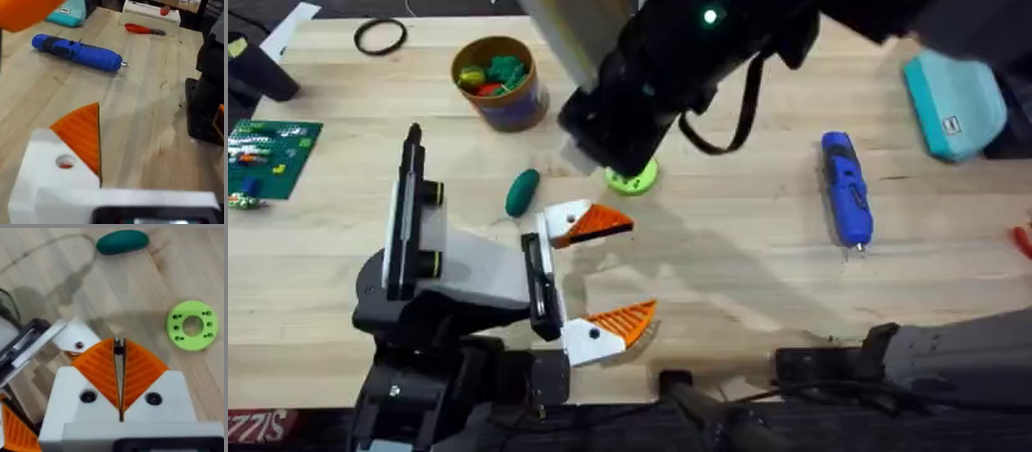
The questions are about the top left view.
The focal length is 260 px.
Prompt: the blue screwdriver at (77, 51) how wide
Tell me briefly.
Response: 4.7 centimetres

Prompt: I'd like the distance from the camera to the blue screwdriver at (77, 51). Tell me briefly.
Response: 55.8 centimetres, roughly.

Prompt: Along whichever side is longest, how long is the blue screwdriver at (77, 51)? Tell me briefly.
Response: About 22.3 centimetres.

